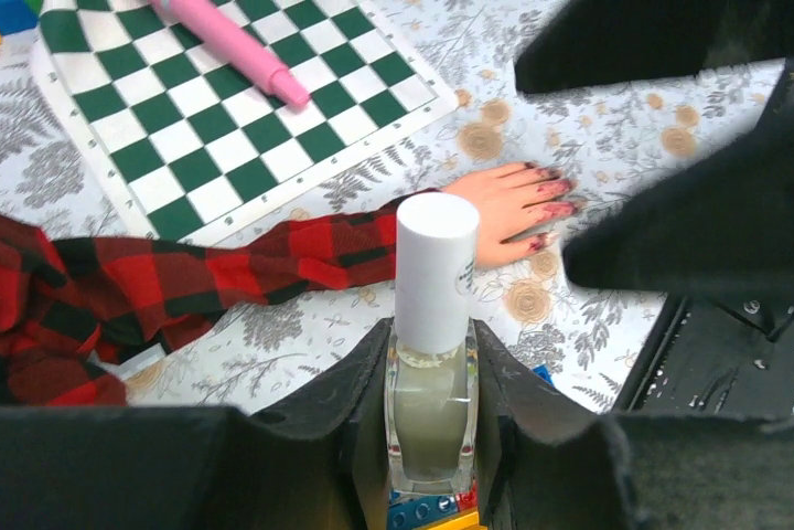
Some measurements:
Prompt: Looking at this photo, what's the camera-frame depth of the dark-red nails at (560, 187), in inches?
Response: 17.8in or so.

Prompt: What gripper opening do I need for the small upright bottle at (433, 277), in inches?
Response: Somewhere near 0.8in.

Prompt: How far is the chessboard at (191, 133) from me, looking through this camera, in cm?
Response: The camera is 44.6cm from the chessboard at (191, 133).

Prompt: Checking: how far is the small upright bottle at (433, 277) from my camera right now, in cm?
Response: Close to 8.8cm.

